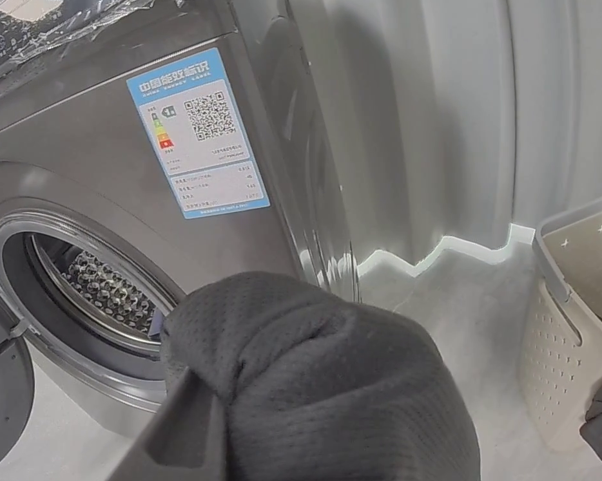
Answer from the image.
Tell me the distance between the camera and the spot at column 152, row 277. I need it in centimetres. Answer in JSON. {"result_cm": 30.6}
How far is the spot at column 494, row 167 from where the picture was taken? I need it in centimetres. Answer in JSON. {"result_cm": 74.7}
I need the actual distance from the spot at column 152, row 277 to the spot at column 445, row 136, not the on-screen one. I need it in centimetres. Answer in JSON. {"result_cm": 74.0}
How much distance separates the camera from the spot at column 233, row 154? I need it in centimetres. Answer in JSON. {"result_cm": 20.3}
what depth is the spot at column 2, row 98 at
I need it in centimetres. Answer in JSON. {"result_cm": 18.5}
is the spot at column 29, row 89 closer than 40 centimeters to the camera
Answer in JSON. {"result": true}
